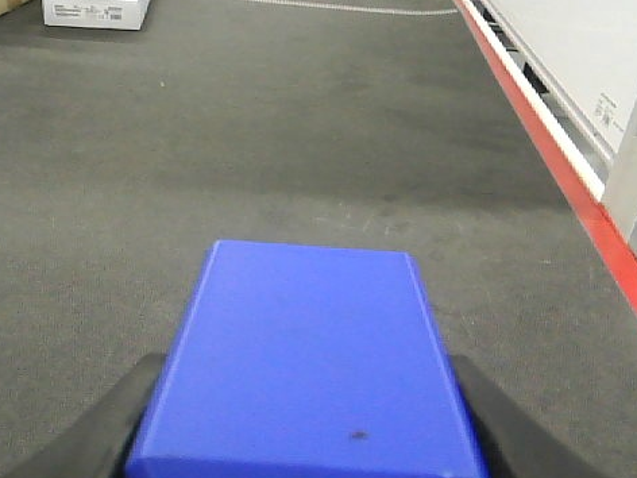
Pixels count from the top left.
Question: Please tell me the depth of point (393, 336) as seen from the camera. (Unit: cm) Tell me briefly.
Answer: It's 11.0 centimeters away.

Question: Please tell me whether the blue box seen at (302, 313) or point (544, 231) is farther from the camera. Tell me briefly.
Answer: It would be point (544, 231).

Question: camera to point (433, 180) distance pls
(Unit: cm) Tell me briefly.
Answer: Depth: 68.7 centimeters.

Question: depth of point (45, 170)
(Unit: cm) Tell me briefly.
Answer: Depth: 63.5 centimeters.

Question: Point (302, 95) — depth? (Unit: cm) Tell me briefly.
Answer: About 85.9 centimeters.

